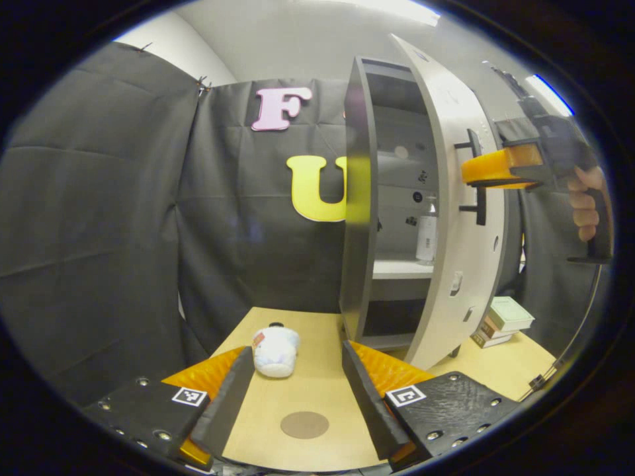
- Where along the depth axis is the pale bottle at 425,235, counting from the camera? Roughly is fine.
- It's about 52 cm away.
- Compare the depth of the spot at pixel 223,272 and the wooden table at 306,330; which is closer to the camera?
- The wooden table at 306,330 is closest.
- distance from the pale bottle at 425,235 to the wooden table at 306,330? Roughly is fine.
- Best guess: 55 cm.
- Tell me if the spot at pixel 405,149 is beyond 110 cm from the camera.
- No.
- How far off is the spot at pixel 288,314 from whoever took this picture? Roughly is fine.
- Looks like 85 cm.
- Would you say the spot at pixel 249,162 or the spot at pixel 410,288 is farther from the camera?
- The spot at pixel 249,162, I'd say.
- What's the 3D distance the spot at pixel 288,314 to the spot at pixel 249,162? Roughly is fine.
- Around 78 cm.
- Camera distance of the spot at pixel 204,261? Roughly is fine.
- Approximately 84 cm.
